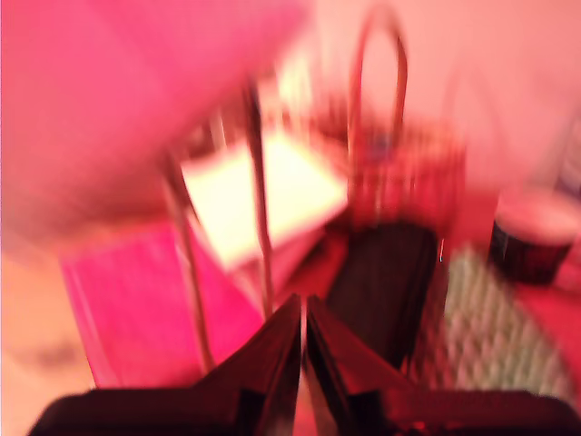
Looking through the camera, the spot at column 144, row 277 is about 18.2 inches away.
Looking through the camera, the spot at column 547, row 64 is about 20.8 inches away.
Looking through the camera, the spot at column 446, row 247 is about 20.0 inches away.
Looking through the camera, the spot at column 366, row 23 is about 24.5 inches away.
